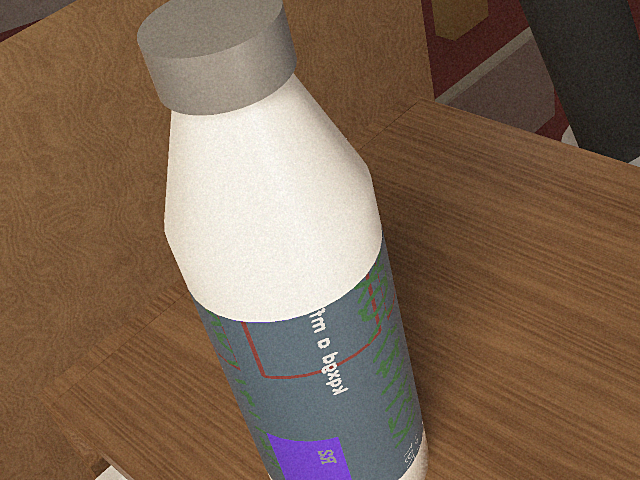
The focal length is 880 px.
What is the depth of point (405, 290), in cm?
32.6
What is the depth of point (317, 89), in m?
0.870
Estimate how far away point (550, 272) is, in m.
0.317
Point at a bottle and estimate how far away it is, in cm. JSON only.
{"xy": [282, 247], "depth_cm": 18.5}
